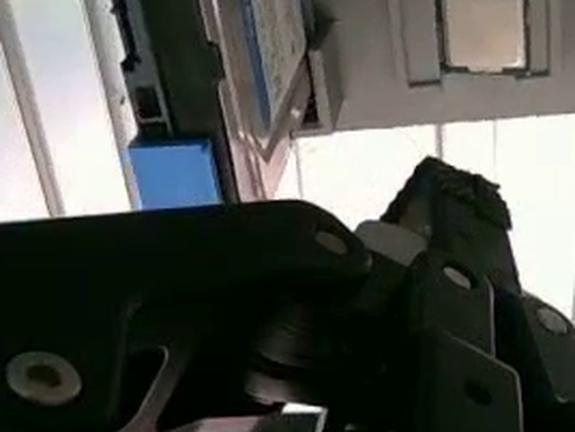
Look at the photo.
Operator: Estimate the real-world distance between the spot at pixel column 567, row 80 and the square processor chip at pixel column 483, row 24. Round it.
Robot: Best guess: 4 centimeters.
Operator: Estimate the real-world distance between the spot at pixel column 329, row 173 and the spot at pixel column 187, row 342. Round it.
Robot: Best guess: 28 centimeters.
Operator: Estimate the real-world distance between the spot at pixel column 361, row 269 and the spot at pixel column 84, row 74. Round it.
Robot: Best guess: 29 centimeters.
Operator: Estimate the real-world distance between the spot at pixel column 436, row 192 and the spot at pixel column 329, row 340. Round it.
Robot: Best guess: 5 centimeters.
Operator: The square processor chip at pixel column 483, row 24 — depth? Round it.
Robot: Roughly 32 centimeters.
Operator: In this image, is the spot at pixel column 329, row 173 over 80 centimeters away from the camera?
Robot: nope
